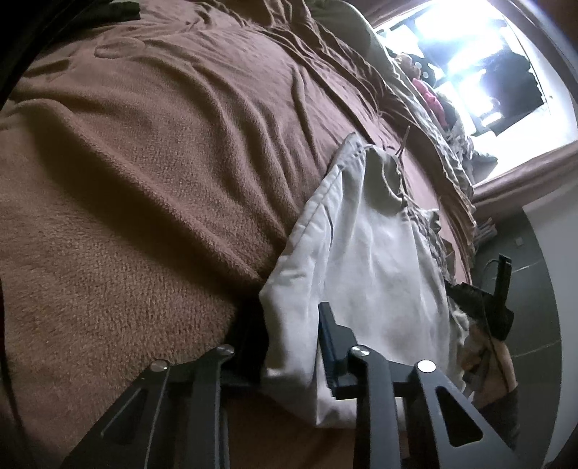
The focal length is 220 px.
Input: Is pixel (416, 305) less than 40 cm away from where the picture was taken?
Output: Yes.
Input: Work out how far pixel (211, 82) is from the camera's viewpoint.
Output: Around 14.3 cm.
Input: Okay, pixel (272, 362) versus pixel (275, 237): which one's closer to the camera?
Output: Pixel (272, 362).
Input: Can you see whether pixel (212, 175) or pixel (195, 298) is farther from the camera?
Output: Pixel (212, 175).
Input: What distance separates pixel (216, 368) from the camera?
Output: Around 6.5 cm.
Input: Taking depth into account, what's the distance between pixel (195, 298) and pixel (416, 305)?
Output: Around 22.1 cm.
